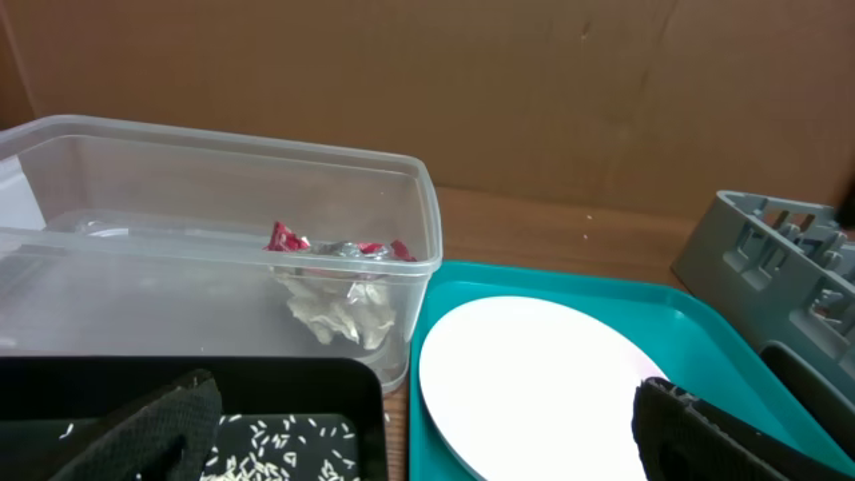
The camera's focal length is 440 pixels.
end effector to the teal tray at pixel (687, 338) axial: 25 centimeters.
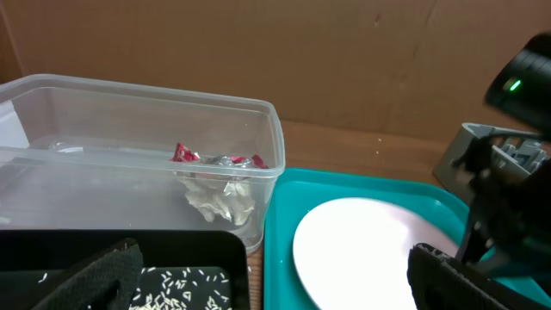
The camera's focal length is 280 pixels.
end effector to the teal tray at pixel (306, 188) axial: 28 centimeters.
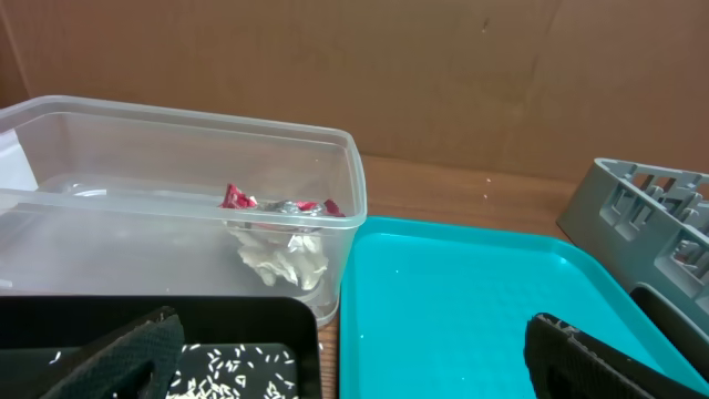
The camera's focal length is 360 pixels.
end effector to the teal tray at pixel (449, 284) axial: 22 centimeters.
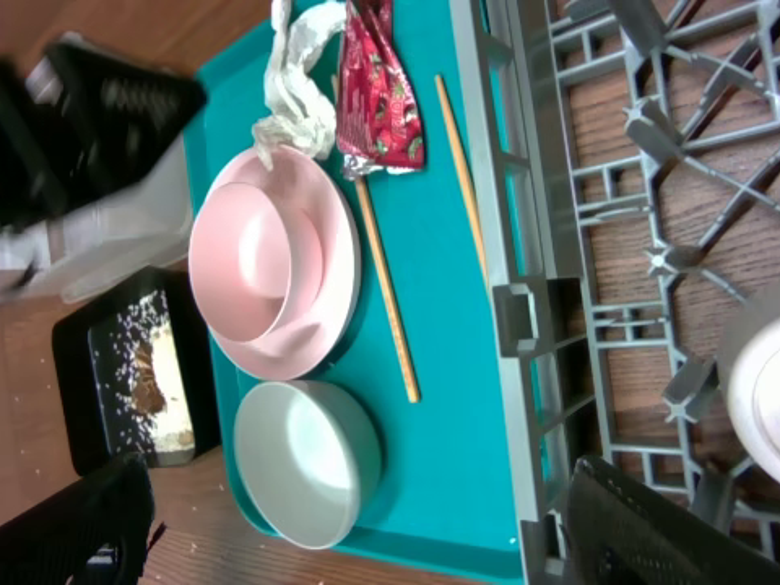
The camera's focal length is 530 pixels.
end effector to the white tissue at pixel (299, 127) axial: 32 centimeters.
